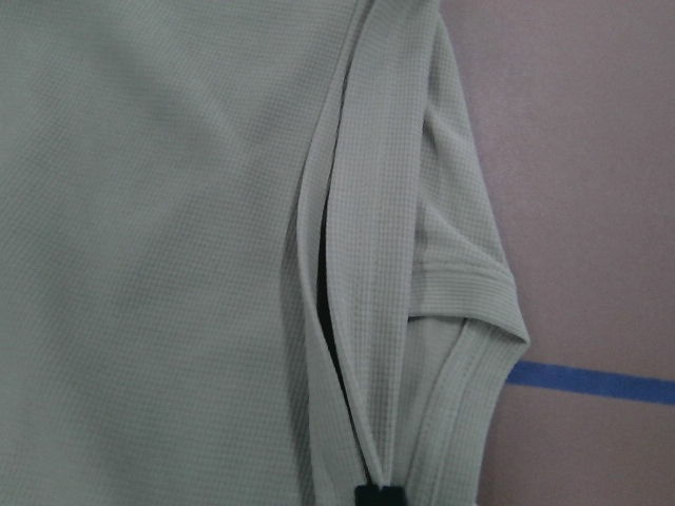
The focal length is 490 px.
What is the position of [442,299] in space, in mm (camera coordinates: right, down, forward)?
(42, 20, 199)

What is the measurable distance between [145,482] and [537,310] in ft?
0.544

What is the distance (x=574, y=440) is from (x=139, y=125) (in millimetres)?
225

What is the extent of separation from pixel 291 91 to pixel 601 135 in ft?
0.491

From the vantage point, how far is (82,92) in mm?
222

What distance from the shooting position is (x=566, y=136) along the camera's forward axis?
23.2 cm

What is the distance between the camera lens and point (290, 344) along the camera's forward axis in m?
0.193

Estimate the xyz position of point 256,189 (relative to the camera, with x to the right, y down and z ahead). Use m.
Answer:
(-0.036, -0.027, 0.213)

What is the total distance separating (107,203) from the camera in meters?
0.206

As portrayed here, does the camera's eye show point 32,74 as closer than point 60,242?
No

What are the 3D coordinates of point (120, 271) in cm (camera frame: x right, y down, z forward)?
(-8.8, 0.8, 19.8)

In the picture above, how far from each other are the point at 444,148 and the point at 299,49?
0.284ft

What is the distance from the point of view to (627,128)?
0.236 m

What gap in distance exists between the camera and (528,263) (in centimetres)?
21.1

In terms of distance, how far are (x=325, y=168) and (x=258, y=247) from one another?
0.047 m

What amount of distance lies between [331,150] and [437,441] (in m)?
0.130

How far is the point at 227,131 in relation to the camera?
22.1cm

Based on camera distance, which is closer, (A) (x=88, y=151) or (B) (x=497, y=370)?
(B) (x=497, y=370)

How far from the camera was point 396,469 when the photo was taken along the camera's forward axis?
0.180 m

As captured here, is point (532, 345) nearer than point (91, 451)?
No

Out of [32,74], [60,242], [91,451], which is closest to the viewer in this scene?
[91,451]

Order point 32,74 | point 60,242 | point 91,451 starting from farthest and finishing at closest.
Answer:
point 32,74
point 60,242
point 91,451

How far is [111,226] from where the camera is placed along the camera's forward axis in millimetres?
203
